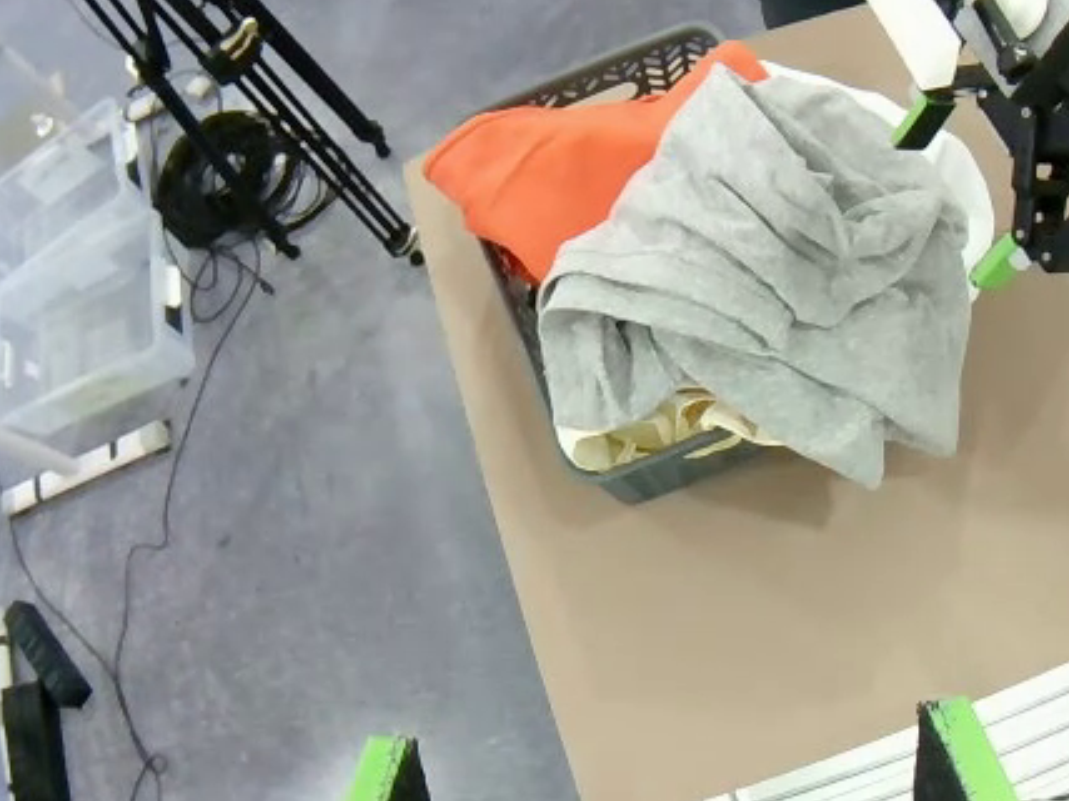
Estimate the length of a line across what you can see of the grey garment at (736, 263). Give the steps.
Actual size ≈ 23.7 cm
Opposite edges: (586, 234), (967, 309)
Apparent size = √((967 - 586)² + (309 - 234)²) = 388 px
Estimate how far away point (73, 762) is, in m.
1.616
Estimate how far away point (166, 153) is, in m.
1.966
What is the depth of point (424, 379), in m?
1.692
